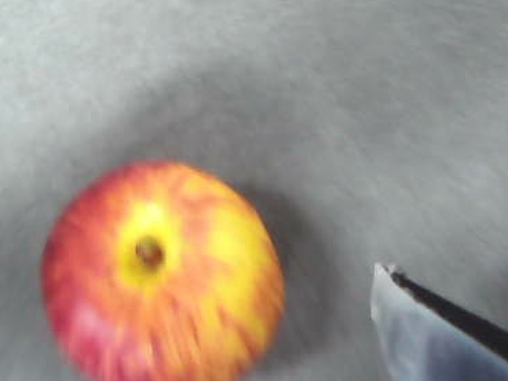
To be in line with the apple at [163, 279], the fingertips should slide 0.1 cm to the left.
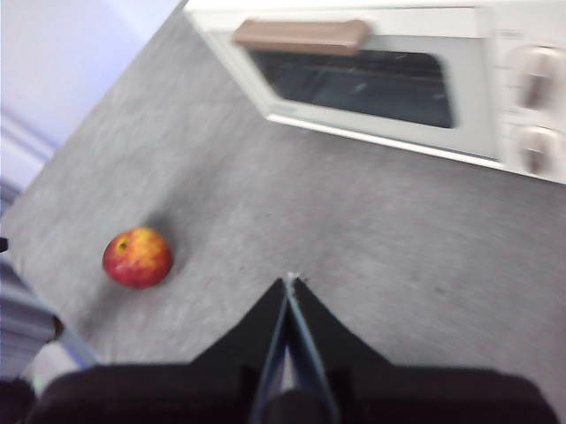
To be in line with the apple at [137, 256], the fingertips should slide 17.9 cm to the left.
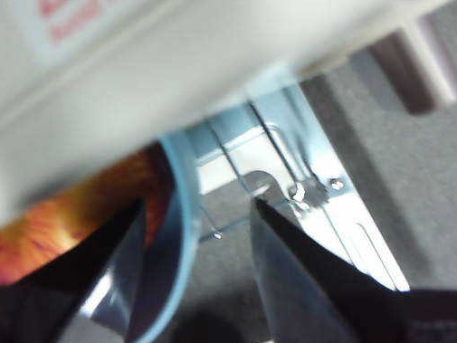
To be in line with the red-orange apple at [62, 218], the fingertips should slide 4.1 cm to the left.
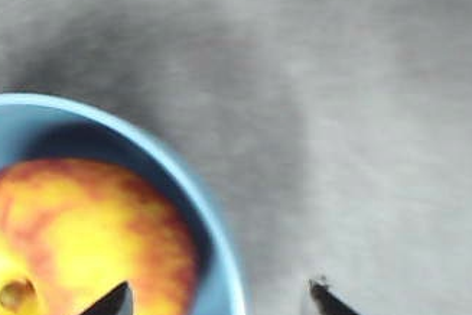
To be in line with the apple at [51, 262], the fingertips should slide 4.5 cm to the left.
